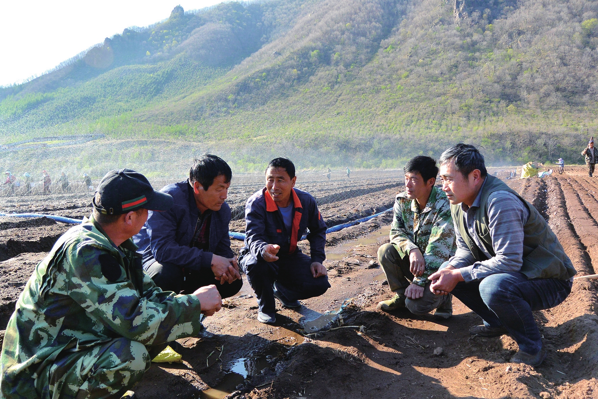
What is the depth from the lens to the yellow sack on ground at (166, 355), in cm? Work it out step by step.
Edges: (151, 360), (181, 360)
Actual size parallel to the image plane ≈ 21.7 cm
Size in pixels = 181 - 151 = 30 px
Focal length ≈ 400 px
Distance = focal length · actual size / size in pixels = 400 · 21.7 / 30 = 289.3 cm
